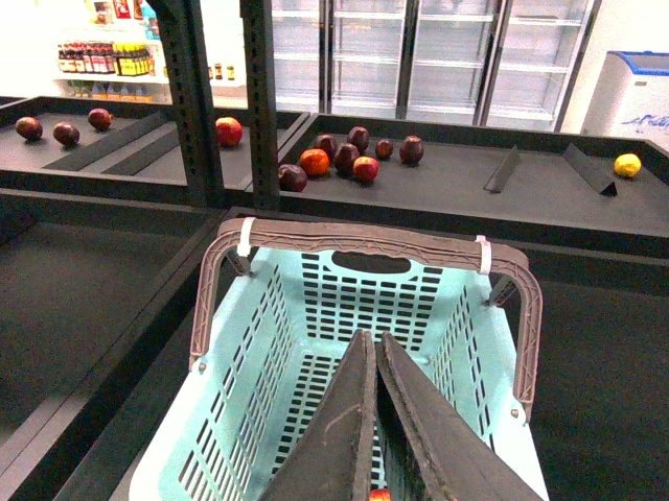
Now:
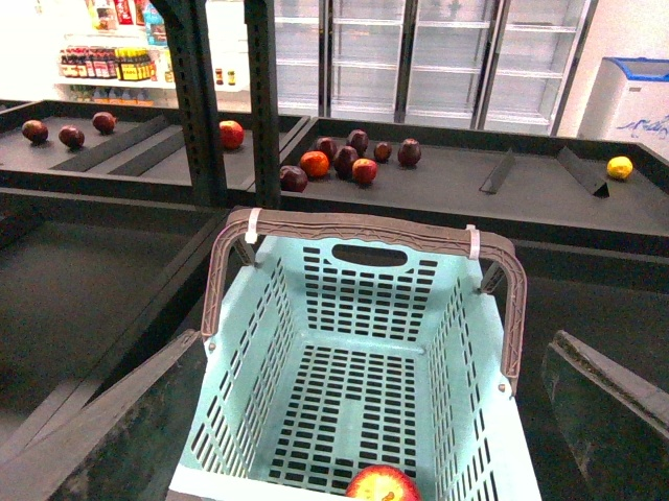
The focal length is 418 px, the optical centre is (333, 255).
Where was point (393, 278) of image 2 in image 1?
[396, 285]
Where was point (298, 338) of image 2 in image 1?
[297, 347]
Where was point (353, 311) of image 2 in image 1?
[354, 319]
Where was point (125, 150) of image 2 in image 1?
[122, 148]
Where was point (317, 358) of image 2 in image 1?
[316, 368]
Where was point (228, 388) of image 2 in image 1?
[220, 409]
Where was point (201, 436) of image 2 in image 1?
[190, 465]
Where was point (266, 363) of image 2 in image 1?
[262, 377]
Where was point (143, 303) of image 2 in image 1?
[135, 311]
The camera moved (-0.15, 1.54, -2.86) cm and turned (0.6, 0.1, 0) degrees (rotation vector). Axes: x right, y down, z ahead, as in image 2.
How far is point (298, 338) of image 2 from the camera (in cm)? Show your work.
Same point in image 1: (297, 347)
Lens distortion: small
Corrected for the turn = (297, 347) rotated by (-0.6, -0.1, 0) degrees = (296, 352)
Shift in y = 352 - 338 = 14 px
Pixels from centre = 352 - 255 = 97 px
Depth = (focal length * move down - pixels from centre * move ahead) / shift = (418 * 1.54 - 97 * (-2.86)) / 14 = (643.72 - (-277.42)) / 14 = 921.14 / 14 = 65.8 cm
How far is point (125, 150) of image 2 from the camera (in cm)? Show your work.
Same point in image 1: (122, 148)
Lens distortion: small
Corrected for the turn = (122, 148) rotated by (-0.6, -0.1, 0) degrees = (122, 153)
Shift in x = 122 - 125 = -3 px, too small to triangulate
Depth by eye: about 147.9 cm
